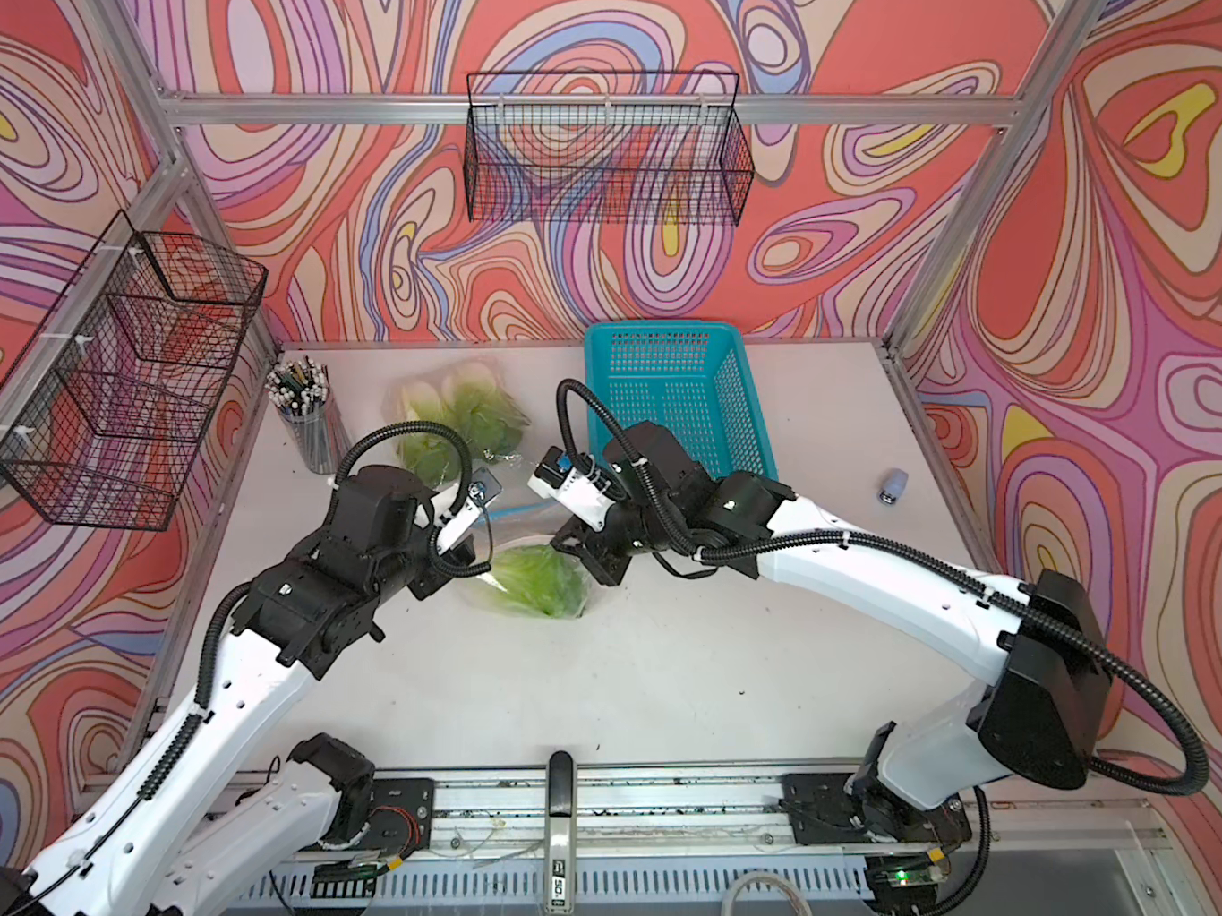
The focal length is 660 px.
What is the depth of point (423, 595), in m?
0.665
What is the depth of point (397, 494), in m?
0.541
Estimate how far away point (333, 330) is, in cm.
123.9
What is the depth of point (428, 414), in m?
1.022
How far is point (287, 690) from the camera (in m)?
0.470
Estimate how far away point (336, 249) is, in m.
1.107
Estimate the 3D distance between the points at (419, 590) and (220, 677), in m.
0.227
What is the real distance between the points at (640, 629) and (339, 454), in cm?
52.7
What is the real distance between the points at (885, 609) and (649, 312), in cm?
80.6
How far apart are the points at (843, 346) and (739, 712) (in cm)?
73.2
